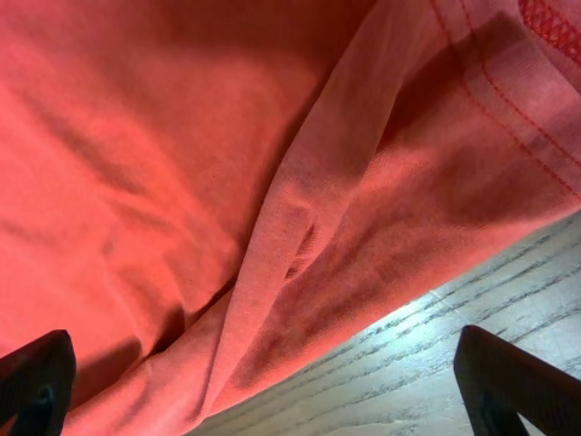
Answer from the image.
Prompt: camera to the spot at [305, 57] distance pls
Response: 134 mm

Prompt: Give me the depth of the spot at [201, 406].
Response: 182 mm

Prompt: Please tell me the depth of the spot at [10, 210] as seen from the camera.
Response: 182 mm

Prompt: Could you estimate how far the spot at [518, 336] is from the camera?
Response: 154 mm

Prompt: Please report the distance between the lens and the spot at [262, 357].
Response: 175 mm

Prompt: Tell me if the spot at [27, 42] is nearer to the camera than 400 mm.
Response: yep

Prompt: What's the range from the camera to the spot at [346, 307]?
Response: 161 mm

